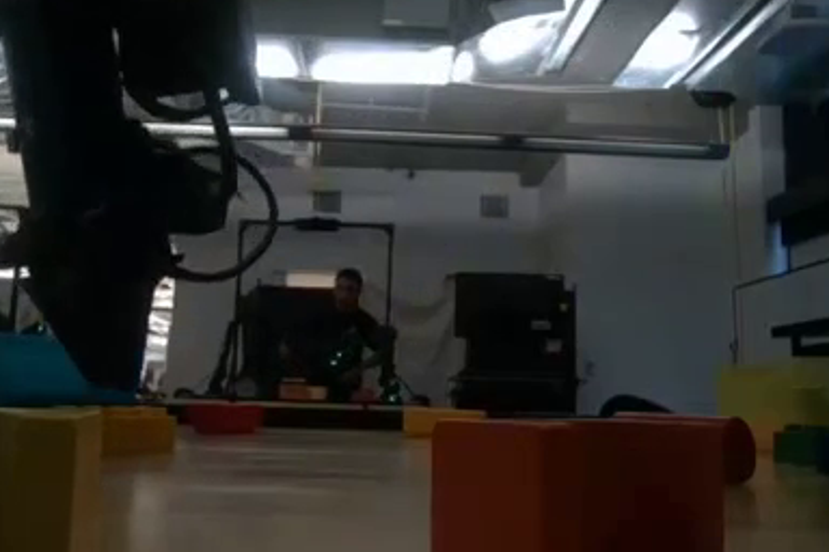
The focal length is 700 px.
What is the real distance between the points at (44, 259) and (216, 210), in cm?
12.6
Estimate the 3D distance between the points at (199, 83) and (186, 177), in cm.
5.5
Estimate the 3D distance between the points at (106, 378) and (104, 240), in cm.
13.0
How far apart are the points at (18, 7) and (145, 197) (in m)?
0.14
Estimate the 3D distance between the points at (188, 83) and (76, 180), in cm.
7.8
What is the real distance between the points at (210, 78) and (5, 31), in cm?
10.6
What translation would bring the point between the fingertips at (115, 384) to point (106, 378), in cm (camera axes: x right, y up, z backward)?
-1.0, 0.3, -1.2
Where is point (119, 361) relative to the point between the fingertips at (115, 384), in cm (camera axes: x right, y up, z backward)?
1.1, 1.5, 2.2
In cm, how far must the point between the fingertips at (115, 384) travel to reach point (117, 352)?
3.3
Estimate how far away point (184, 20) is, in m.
0.36
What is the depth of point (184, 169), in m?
0.40
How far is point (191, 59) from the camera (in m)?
0.36
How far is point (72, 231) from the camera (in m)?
0.33
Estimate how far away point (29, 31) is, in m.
0.36
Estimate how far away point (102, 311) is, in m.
0.36
